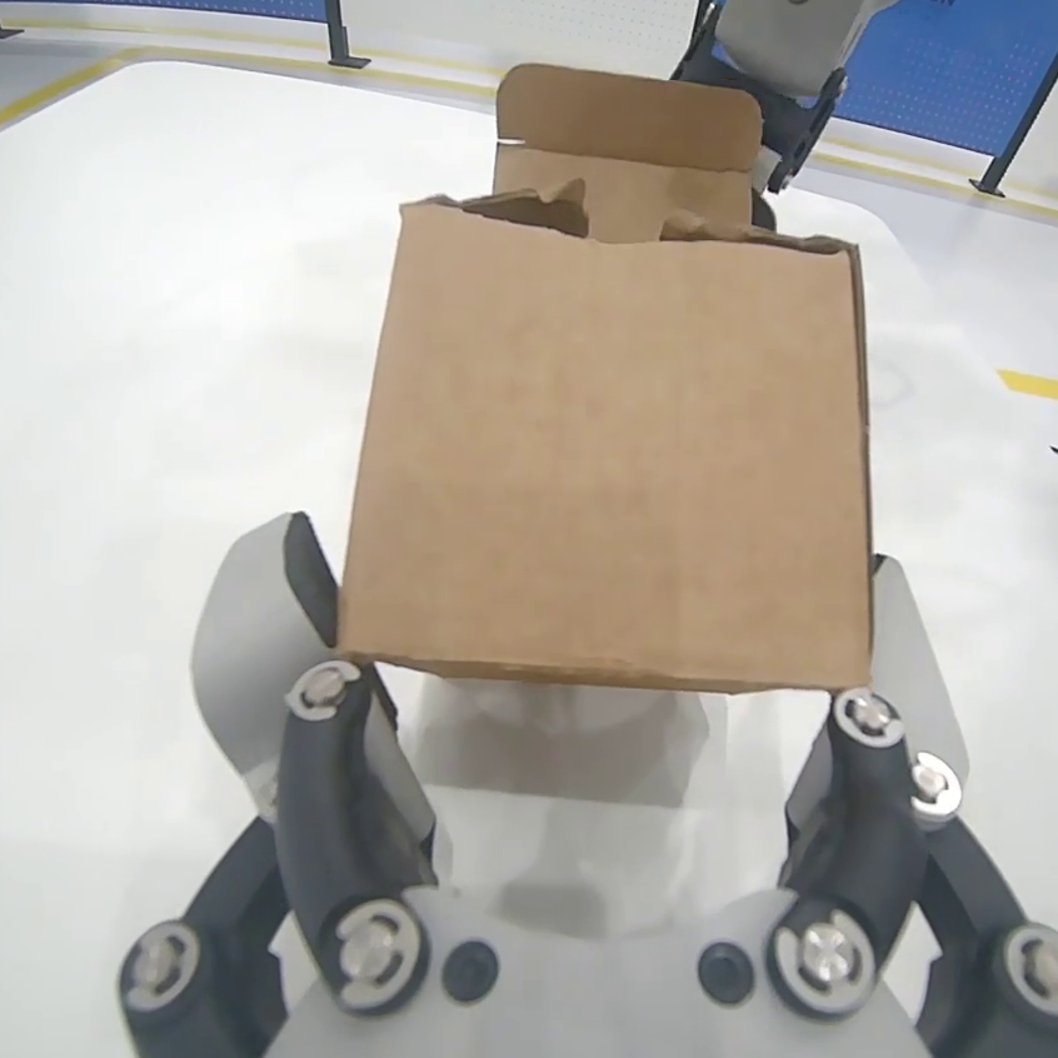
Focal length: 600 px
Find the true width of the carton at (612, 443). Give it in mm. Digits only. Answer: 83
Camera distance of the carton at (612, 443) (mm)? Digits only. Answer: 98
